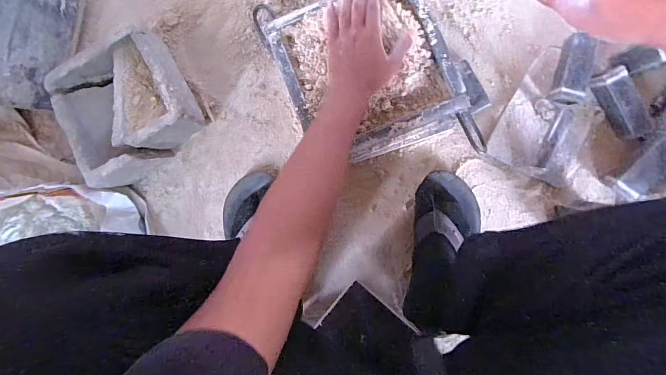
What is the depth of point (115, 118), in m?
0.588
